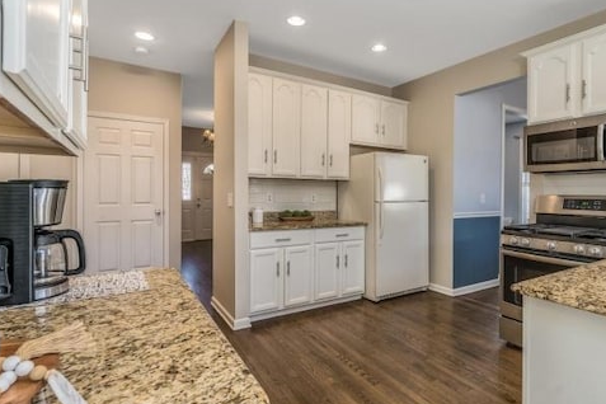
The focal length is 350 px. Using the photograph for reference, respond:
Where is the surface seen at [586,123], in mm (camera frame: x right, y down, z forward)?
(2091, -576, 2426)

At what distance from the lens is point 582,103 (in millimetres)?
2481

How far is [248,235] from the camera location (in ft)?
10.5

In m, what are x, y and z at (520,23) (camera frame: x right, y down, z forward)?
(1.85, -1.52, 2.83)

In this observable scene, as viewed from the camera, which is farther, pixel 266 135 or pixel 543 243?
pixel 266 135

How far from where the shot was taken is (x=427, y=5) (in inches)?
104

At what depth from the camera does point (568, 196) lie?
2764 millimetres

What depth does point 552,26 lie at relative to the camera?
2.85m

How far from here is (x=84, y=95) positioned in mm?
1204

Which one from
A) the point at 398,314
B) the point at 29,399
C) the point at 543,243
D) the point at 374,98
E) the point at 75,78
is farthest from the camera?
the point at 374,98

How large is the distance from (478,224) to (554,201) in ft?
4.47

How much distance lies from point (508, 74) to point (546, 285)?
2.79m

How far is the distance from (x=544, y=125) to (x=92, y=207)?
4550 millimetres

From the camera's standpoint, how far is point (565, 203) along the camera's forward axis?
2754 millimetres

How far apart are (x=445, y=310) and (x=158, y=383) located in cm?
336

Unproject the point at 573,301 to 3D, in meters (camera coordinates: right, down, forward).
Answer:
(0.88, 0.32, 1.08)

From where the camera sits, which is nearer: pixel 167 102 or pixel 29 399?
pixel 29 399

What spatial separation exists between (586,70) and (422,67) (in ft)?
5.90

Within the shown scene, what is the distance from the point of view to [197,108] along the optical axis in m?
6.44

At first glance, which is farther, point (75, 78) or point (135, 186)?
point (135, 186)

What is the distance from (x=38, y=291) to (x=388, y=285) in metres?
3.18

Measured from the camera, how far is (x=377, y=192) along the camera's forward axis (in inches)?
147

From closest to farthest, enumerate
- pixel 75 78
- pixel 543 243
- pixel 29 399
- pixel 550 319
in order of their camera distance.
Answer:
pixel 29 399
pixel 75 78
pixel 550 319
pixel 543 243
